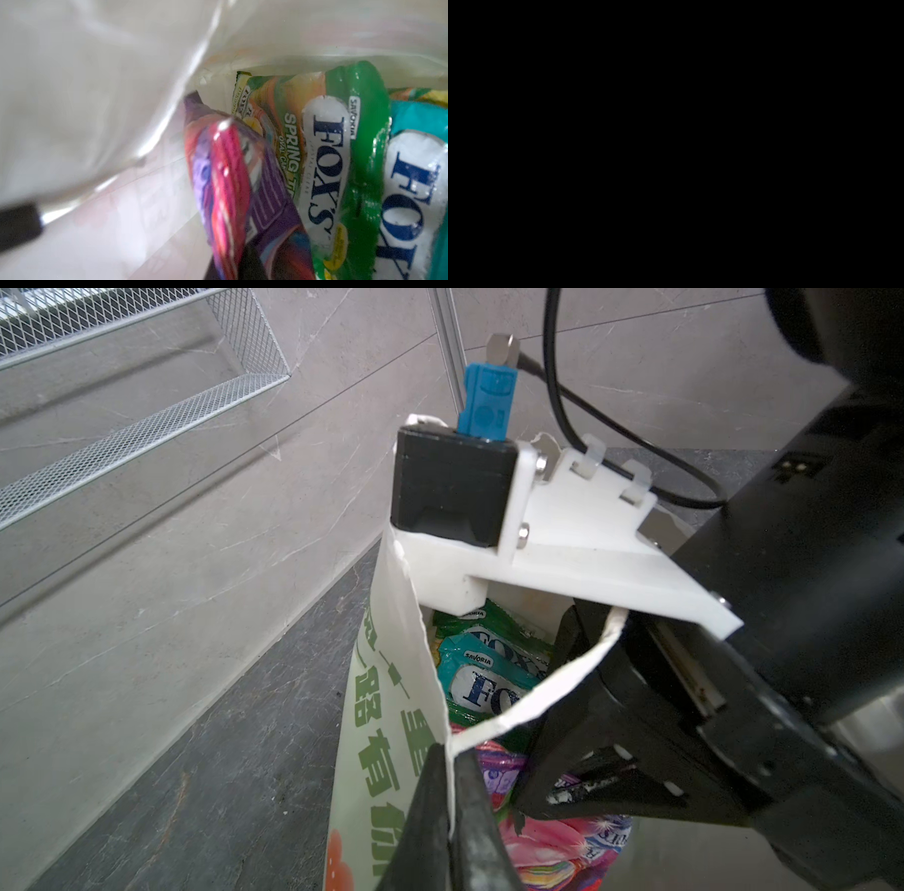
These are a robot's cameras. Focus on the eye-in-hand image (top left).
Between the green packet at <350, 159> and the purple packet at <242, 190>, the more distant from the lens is the green packet.
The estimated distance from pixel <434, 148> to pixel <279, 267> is nine centimetres.
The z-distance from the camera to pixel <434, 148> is eleven centimetres.
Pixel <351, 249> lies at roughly thirteen centimetres from the camera.
